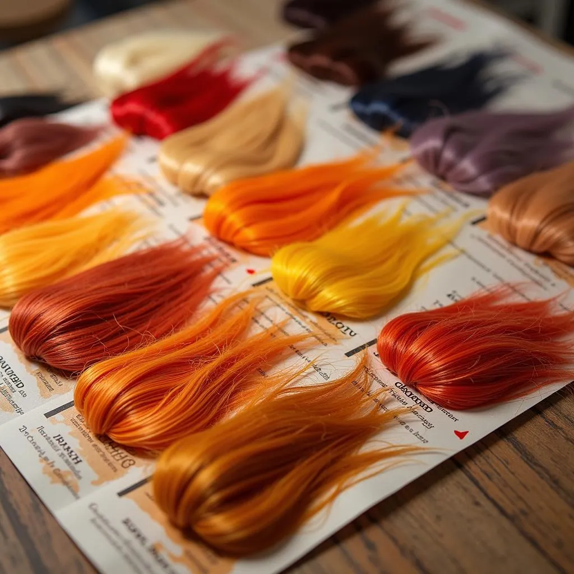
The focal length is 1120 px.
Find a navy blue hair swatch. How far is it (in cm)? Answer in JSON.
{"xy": [430, 93], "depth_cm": 47.9}
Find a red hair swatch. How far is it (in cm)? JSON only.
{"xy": [112, 306], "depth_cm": 37.6}
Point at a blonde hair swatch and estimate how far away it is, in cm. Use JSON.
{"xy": [275, 462], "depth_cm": 33.2}
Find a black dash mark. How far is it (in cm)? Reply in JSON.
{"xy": [134, 486], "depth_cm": 33.5}
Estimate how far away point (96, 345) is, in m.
0.37
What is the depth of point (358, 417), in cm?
35.0
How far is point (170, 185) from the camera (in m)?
0.44
